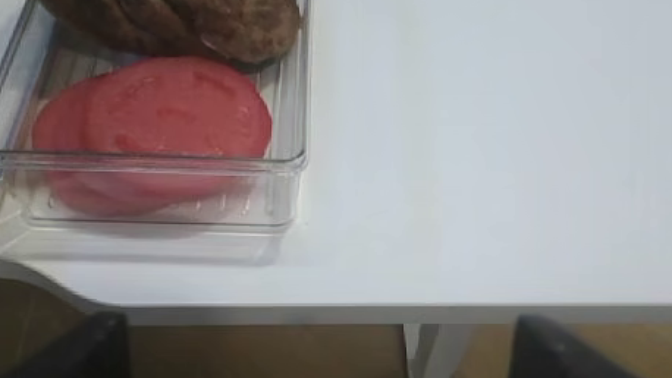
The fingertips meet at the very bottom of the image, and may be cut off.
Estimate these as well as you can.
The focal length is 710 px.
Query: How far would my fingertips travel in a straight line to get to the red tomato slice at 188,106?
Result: About 9 in
